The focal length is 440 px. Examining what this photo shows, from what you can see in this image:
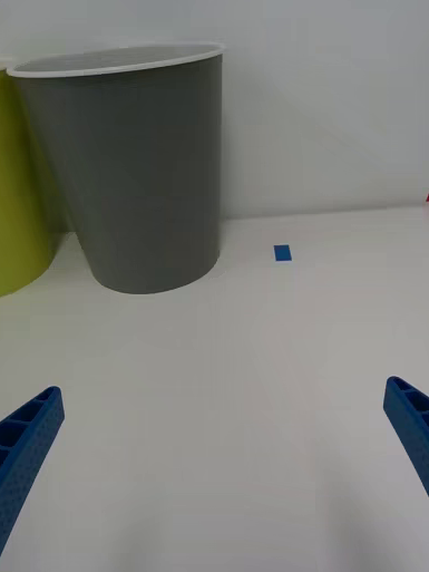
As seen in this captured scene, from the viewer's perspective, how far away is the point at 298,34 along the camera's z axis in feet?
1.597

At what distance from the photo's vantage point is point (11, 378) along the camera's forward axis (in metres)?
0.423

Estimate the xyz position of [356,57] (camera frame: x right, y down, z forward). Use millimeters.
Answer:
(164, -265, 492)

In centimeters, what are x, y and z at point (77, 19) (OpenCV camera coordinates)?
(-16.3, -31.7, 50.8)

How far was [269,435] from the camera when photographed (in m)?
0.323

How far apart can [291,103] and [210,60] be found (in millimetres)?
187

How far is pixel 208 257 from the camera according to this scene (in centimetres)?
51.8

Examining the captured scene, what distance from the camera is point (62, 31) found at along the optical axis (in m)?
0.519

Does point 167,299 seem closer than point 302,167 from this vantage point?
Yes

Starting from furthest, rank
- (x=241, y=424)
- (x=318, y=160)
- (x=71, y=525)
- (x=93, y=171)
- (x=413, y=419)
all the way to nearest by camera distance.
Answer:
(x=318, y=160) > (x=93, y=171) > (x=241, y=424) > (x=71, y=525) > (x=413, y=419)

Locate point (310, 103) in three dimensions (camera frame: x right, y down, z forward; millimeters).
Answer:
(119, -227, 533)

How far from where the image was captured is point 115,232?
1.513ft

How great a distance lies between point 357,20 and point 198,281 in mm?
342

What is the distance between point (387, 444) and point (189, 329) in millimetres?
211

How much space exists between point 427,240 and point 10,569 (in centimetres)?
50.3

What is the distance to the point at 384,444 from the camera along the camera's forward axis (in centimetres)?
29.8

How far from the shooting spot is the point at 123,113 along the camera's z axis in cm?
38.0

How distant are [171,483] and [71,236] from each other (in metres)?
0.455

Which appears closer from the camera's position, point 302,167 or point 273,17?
point 273,17

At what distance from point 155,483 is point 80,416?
9.7 cm

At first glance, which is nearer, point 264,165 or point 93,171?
point 93,171

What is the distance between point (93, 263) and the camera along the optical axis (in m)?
0.519

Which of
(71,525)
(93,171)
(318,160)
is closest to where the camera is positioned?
(71,525)
